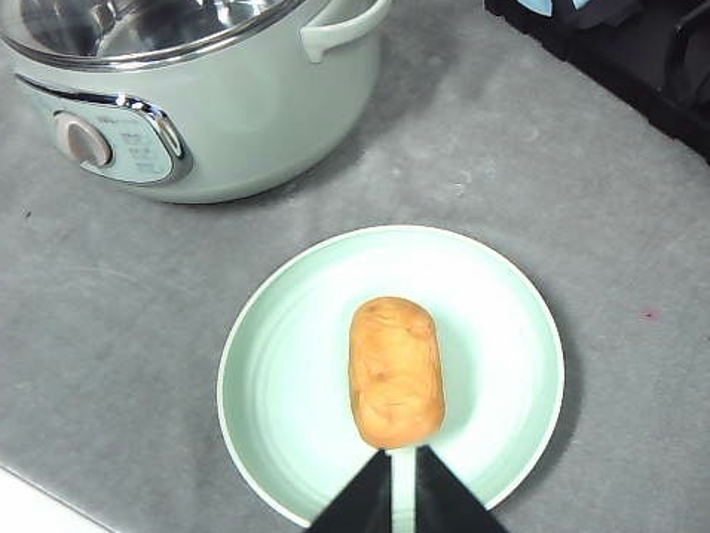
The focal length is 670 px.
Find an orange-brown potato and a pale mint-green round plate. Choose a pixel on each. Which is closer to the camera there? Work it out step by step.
Orange-brown potato: pixel (397, 400), depth ≈ 34.4 cm
Pale mint-green round plate: pixel (294, 446), depth ≈ 38.7 cm
Comparison: 34.4 < 38.7
Closer: orange-brown potato
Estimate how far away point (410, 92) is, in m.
0.534
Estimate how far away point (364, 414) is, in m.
0.346
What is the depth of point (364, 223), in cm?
47.3
